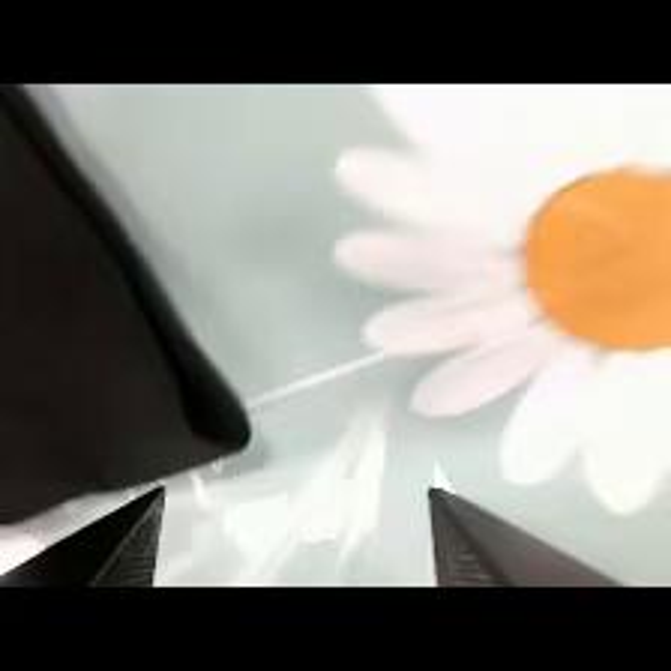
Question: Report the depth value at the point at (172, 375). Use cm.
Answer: 21.7 cm

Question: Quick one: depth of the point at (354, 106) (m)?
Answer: 0.145 m

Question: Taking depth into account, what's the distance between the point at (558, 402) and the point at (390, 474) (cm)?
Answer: 5.6 cm

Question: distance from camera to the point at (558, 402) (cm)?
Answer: 16.4 cm

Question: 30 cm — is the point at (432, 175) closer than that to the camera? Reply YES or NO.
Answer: YES

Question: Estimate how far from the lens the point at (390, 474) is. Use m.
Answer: 0.202 m

